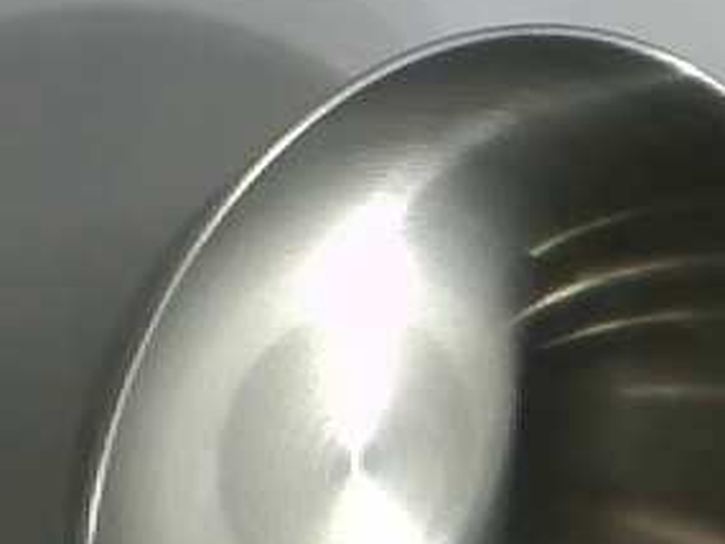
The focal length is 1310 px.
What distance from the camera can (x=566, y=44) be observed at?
10.75 inches

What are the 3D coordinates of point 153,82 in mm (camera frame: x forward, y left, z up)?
(331, 52, 48)

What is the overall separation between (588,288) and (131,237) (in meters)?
0.120

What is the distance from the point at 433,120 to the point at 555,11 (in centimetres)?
9.9

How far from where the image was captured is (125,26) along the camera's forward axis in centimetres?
32.7

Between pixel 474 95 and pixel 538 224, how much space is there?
56 mm

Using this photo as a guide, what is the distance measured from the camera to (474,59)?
0.274 metres

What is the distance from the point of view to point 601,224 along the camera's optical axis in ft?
1.101

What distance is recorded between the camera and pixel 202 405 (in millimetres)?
334

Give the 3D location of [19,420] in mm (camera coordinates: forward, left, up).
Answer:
(316, 82, -36)

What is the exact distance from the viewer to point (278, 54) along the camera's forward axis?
0.349 m

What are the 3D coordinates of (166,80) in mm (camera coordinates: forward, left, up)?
(333, 49, 48)

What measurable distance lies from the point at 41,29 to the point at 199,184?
5.4 centimetres

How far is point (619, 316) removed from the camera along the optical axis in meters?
0.347

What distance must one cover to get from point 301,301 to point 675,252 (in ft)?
0.315

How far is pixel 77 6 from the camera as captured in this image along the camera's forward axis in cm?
32.1

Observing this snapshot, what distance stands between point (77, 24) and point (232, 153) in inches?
1.99

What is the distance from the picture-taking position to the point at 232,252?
33.1 cm
